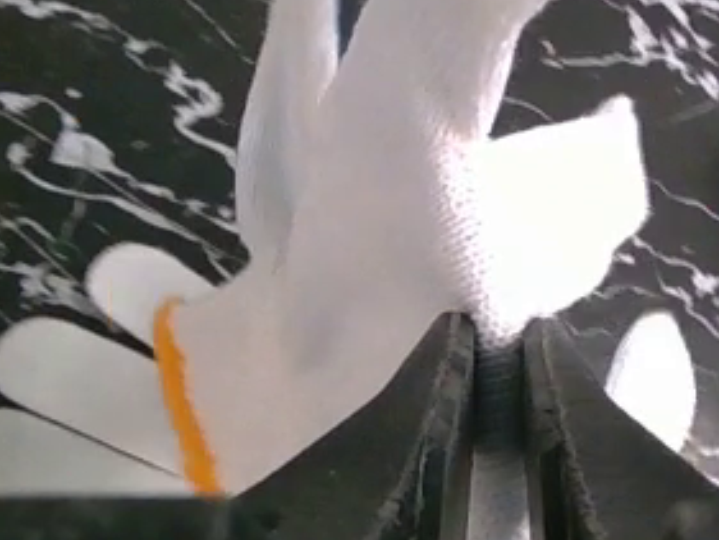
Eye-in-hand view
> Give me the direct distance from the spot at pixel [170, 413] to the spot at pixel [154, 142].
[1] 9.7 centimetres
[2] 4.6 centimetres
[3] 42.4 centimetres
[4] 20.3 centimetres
1
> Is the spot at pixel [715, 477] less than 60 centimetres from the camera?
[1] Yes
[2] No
1
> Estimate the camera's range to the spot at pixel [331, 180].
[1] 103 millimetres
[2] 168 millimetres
2
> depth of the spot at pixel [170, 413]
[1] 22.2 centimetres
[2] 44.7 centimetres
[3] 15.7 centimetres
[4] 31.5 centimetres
4
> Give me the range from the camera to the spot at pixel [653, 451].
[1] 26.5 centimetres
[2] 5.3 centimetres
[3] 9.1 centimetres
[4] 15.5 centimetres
3
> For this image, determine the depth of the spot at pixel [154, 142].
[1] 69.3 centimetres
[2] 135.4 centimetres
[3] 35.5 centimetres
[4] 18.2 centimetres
3
